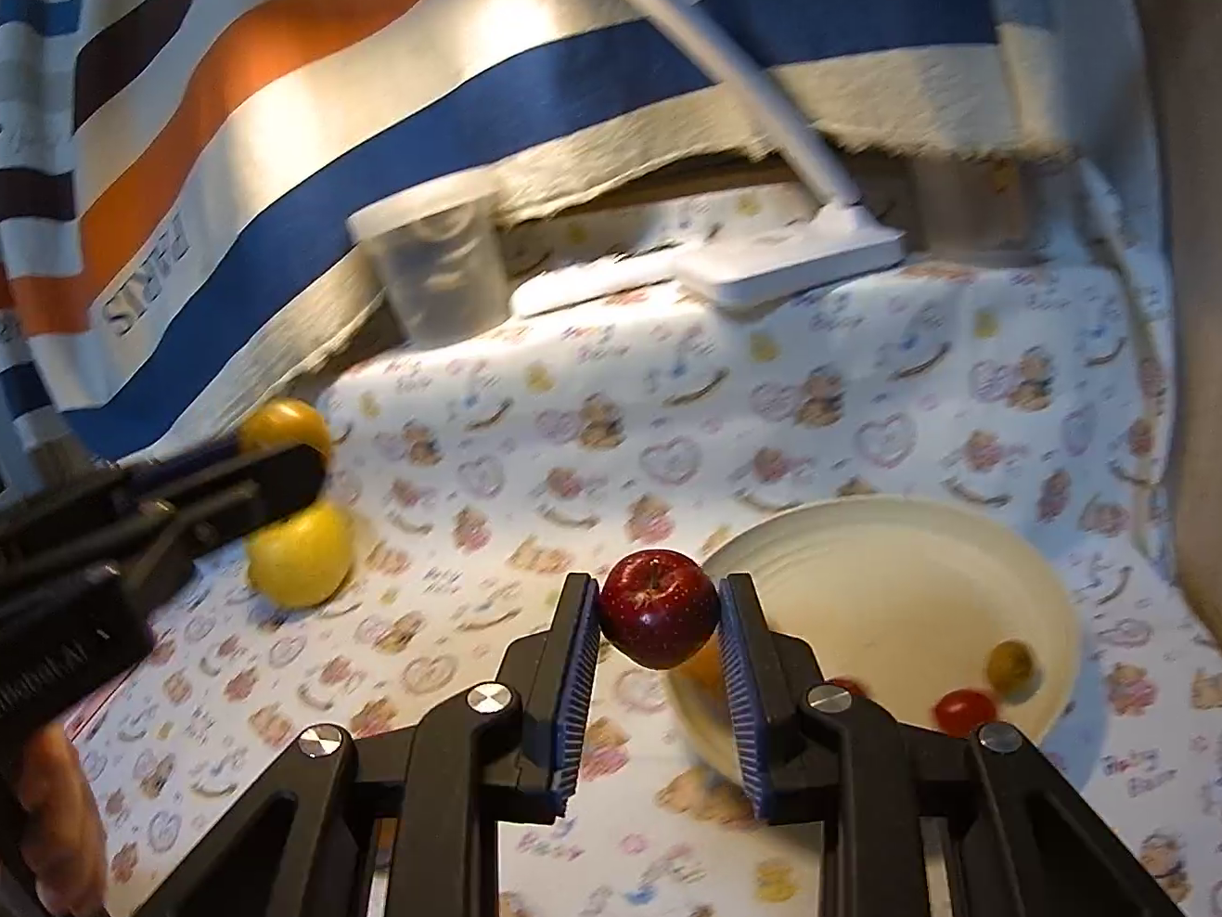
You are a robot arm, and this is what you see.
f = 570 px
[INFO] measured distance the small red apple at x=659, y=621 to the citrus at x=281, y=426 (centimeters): 11
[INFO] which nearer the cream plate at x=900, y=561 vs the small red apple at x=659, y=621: small red apple
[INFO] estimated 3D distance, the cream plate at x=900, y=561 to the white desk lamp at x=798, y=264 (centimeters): 17
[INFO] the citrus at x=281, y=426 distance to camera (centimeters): 13
